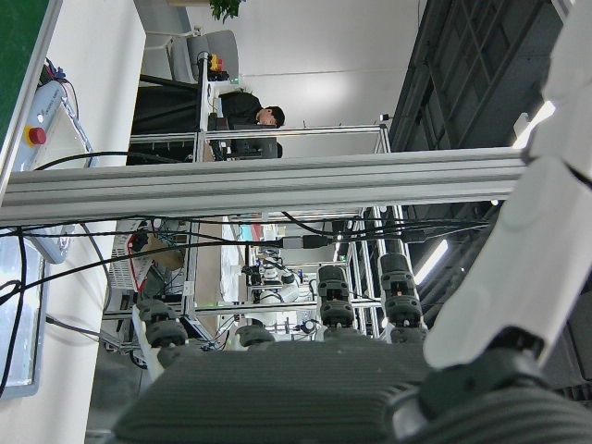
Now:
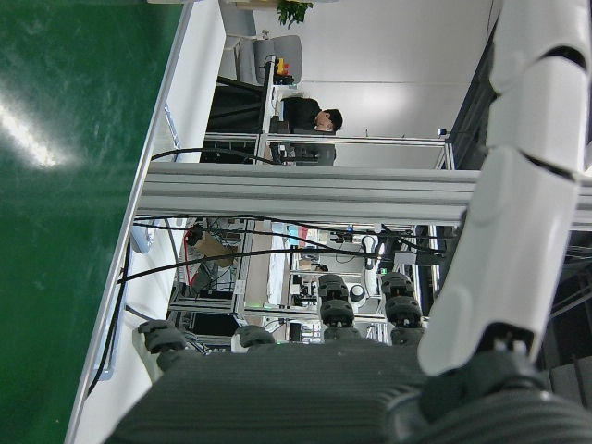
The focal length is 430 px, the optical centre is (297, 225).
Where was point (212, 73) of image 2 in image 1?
[132, 74]
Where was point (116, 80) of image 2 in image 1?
out of view
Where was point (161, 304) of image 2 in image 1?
[94, 314]
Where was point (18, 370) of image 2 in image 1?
out of view
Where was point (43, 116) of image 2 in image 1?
out of view
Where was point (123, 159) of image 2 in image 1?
out of view
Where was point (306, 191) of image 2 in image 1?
[192, 186]
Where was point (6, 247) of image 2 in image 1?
out of view
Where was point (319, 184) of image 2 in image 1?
[205, 178]
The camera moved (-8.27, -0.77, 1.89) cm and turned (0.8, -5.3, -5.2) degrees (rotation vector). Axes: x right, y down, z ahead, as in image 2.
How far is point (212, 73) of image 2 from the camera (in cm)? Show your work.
Same point in image 1: (132, 74)
Lens distortion: small
Corrected for the turn = (132, 74) rotated by (-0.8, 5.3, 5.2) degrees = (190, 73)
Parallax in x = 190 - 212 = -22 px
Pixels from centre = 190 - 297 = -107 px
Depth = (focal length * move right - pixels from centre * move ahead) / parallax = (430 * (-8.27) - (-107) * 1.89) / (-22) = (-3556.1 - (-202.23)) / (-22) = -3353.87 / (-22) = 152.4 cm
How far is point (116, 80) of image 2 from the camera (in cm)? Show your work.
Same point in image 1: out of view, so can't triangulate
Depth by eye ~ 30.4 cm
